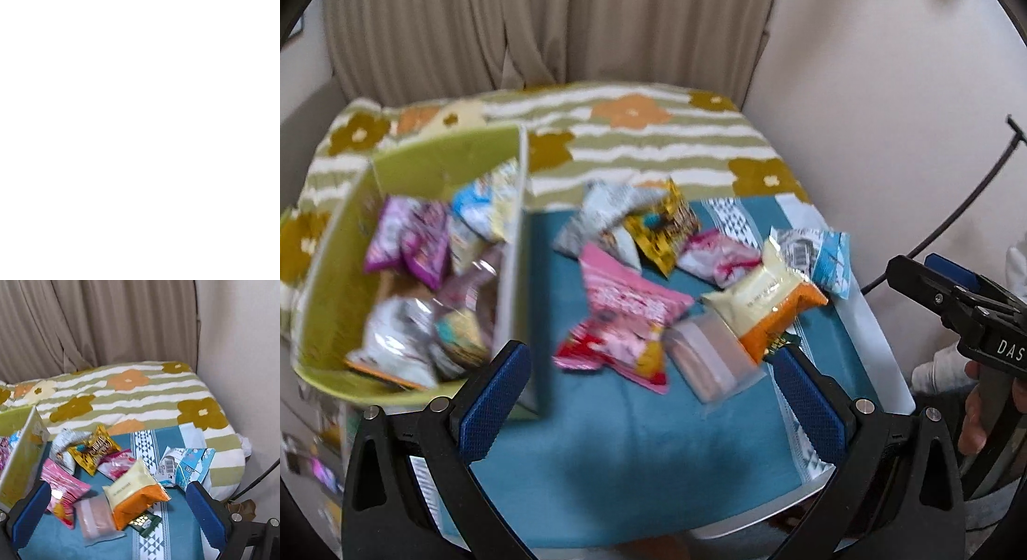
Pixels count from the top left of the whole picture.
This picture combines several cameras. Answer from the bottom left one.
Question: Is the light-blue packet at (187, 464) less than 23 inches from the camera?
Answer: yes

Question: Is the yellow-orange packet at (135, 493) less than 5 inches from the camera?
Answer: no

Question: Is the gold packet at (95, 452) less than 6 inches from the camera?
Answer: no

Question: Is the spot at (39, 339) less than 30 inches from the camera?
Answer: no

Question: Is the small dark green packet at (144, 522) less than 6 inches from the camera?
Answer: no

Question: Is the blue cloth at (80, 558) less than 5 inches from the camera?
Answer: no

